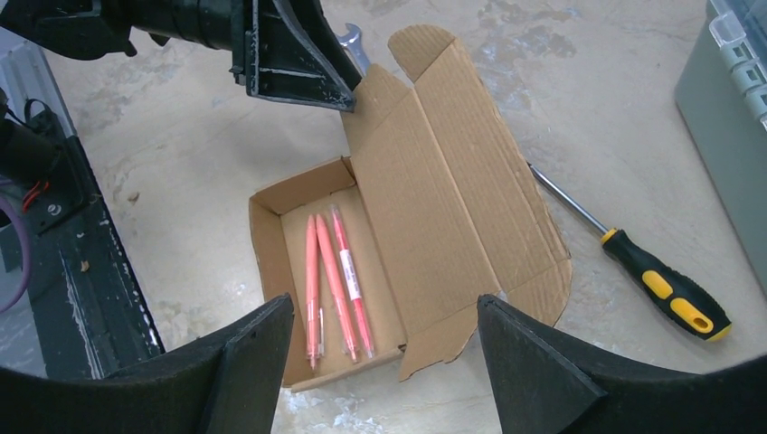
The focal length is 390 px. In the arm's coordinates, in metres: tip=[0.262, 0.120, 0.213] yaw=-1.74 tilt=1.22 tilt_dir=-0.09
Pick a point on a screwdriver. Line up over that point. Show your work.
Screwdriver: pixel (680, 297)
Spot straight below the gripper: (425, 332)
Gap right in the image: about 0.181 m
Gap up in the image: about 0.025 m
Image right, in the arm's axes = (cos(yaw), sin(yaw)) = (cos(-1.74), sin(-1.74)) = (-0.168, -0.986)
Image up, in the arm's axes = (-sin(yaw), cos(yaw)) = (0.986, -0.168)
Move = gap right * image right + gap up * image up = 0.181 * (-0.168, -0.986) + 0.025 * (0.986, -0.168) = (-0.006, -0.183) m
New position = tip + move = (0.262, 0.120) + (-0.006, -0.183) = (0.256, -0.063) m
Distance to move = sqrt((-0.006)^2 + (-0.183)^2) = 0.183 m
Already lined up (within 0.02 m)? 0.183 >= 0.02, so no
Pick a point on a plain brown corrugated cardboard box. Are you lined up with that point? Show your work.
Plain brown corrugated cardboard box: pixel (454, 235)
Spot straight below the gripper: (425, 332)
Gap right in the image: about 0.024 m
Gap up in the image: about 0.059 m
Image right, in the arm's axes = (cos(yaw), sin(yaw)) = (cos(-1.74), sin(-1.74)) = (-0.168, -0.986)
Image up, in the arm's axes = (-sin(yaw), cos(yaw)) = (0.986, -0.168)
Move = gap right * image right + gap up * image up = 0.024 * (-0.168, -0.986) + 0.059 * (0.986, -0.168) = (0.054, -0.034) m
New position = tip + move = (0.262, 0.120) + (0.054, -0.034) = (0.316, 0.086) m
Distance to move = sqrt(0.054^2 + (-0.034)^2) = 0.064 m
Lined up (within 0.02 m)? 0.064 >= 0.02, so no
